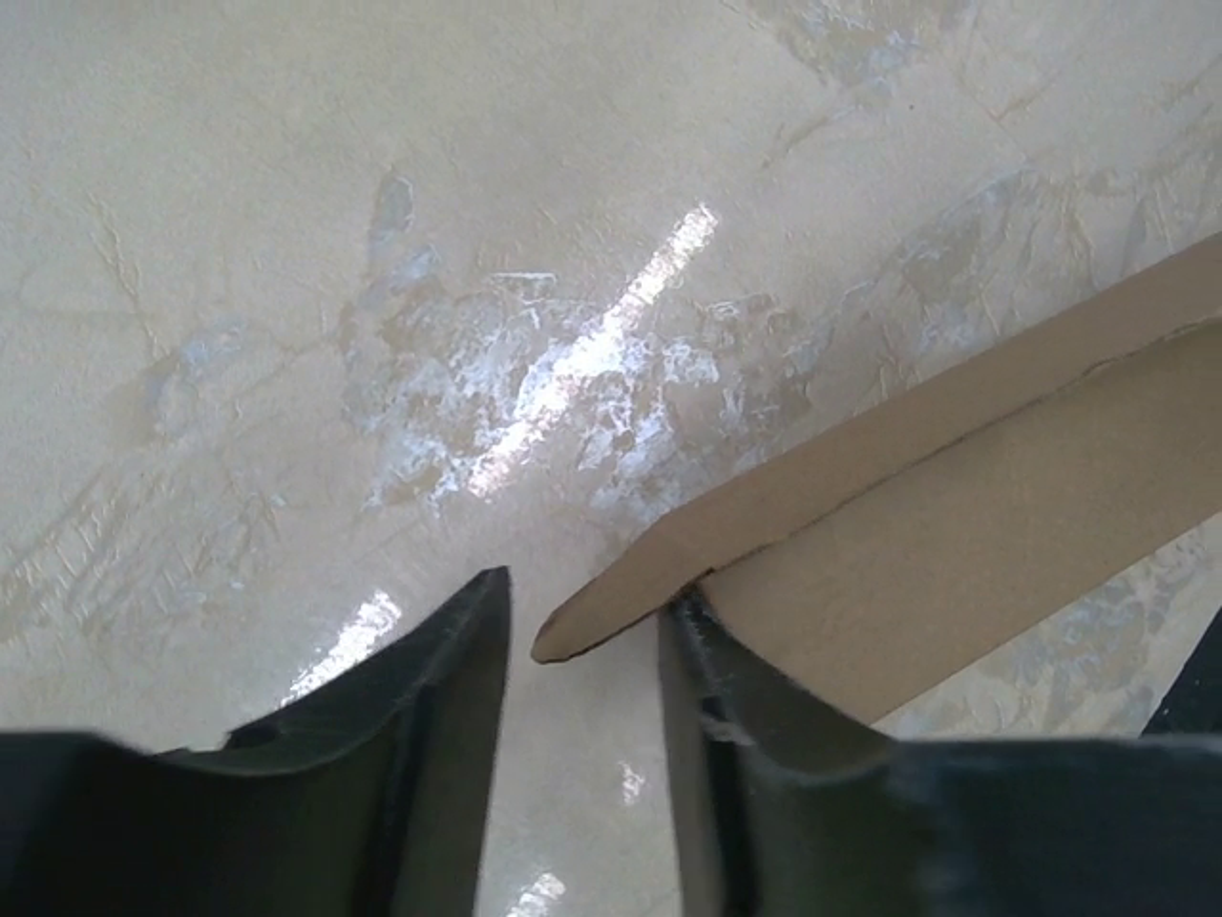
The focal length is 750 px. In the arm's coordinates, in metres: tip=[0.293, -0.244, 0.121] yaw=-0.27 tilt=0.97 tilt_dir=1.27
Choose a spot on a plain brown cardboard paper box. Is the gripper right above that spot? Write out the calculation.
Plain brown cardboard paper box: pixel (1096, 459)
Going straight down, the gripper lands at: (580, 576)
Error right in the image: about 0.122 m
Error up in the image: about 0.029 m
Image right, in the arm's axes = (cos(yaw), sin(yaw)) = (cos(-0.27), sin(-0.27)) = (0.964, -0.267)
Image up, in the arm's axes = (-sin(yaw), cos(yaw)) = (0.267, 0.964)
Move = error right * image right + error up * image up = 0.122 * (0.964, -0.267) + 0.029 * (0.267, 0.964) = (0.125, -0.005) m
Target = tip + move = (0.293, -0.244) + (0.125, -0.005) = (0.418, -0.249) m
Length of the move = sqrt(0.125^2 + (-0.005)^2) = 0.125 m
Lined up (within 0.02 m)? 0.125 >= 0.02, so no
